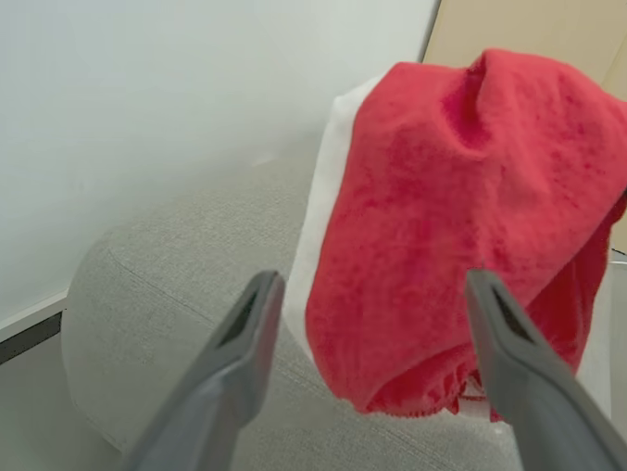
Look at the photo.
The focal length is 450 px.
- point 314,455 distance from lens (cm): 36.2
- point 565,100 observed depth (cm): 13.9
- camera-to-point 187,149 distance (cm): 85.9
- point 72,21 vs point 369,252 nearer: point 369,252
